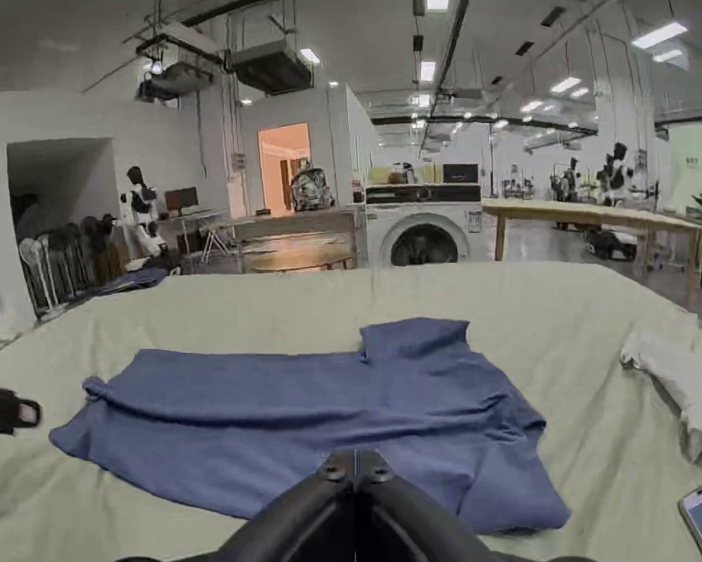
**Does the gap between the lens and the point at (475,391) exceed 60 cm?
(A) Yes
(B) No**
B

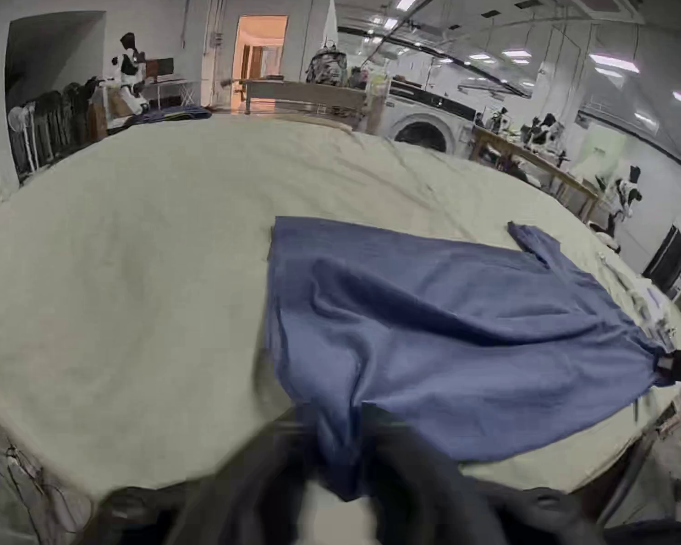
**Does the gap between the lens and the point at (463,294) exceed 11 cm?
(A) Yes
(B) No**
A

